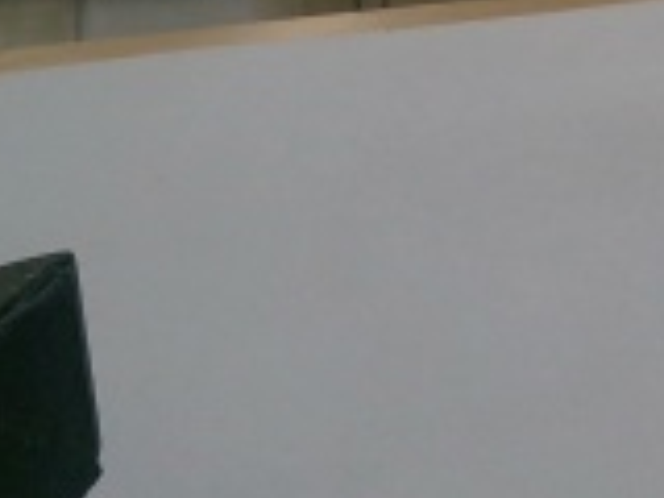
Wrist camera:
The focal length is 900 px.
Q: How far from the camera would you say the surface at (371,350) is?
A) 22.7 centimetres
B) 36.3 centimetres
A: A)
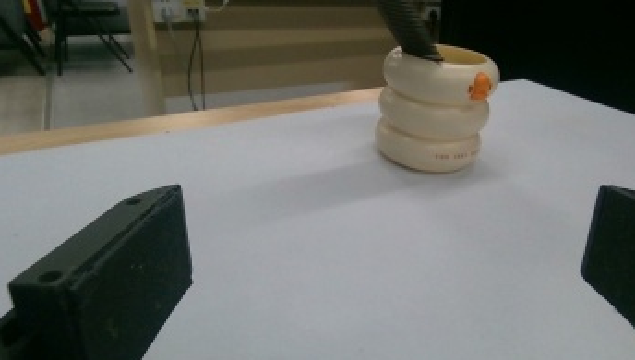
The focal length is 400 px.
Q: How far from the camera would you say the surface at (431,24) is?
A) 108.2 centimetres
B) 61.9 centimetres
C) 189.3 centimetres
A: C)
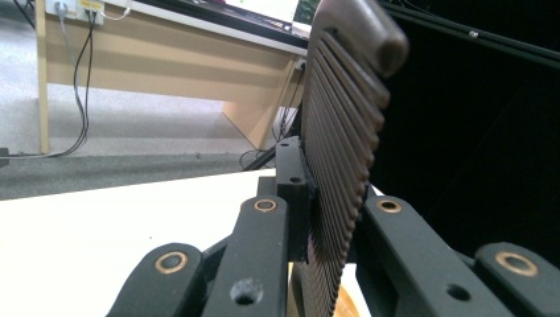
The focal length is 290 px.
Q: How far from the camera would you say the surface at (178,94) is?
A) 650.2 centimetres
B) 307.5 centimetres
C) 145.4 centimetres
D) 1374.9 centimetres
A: C)
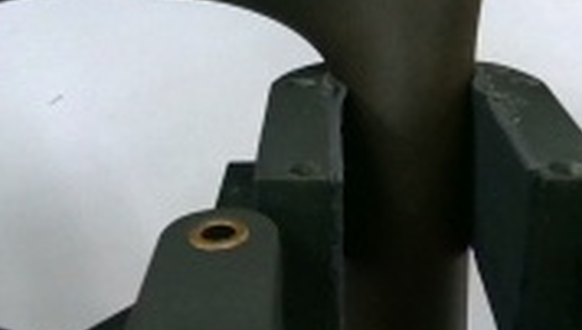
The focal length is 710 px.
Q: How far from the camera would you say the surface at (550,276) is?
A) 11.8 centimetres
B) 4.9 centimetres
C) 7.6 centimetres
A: C)
